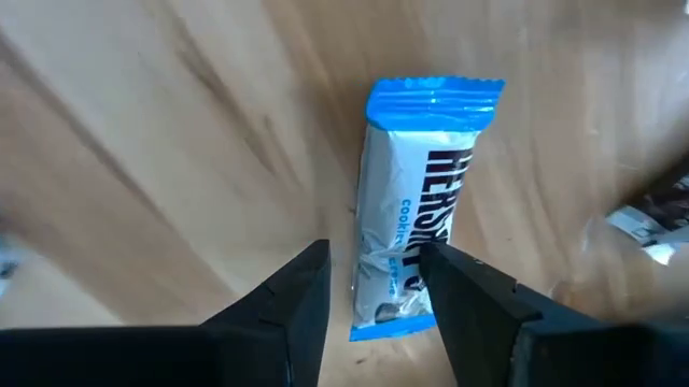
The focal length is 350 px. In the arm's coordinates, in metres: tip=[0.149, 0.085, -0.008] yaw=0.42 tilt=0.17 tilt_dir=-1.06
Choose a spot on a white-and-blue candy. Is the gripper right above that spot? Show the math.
White-and-blue candy: pixel (382, 301)
Going straight down, the gripper lands at: (385, 252)
Gap right in the picture ≈ -0.001 m
Gap up in the picture ≈ -0.014 m
Picture right, in the arm's axes = (cos(yaw), sin(yaw)) = (cos(0.42), sin(0.42)) = (0.913, 0.408)
Picture up, in the arm's axes = (-sin(yaw), cos(yaw)) = (-0.408, 0.913)
Move = gap right * picture right + gap up * picture up = -0.001 * (0.913, 0.408) + (-0.014) * (-0.408, 0.913) = (0.005, -0.013) m
Target = tip + move = (0.149, 0.085) + (0.005, -0.013) = (0.154, 0.072) m
Length of the move = sqrt(0.005^2 + (-0.013)^2) = 0.014 m
Lined up (within 0.02 m)? 0.014 < 0.02, so yes
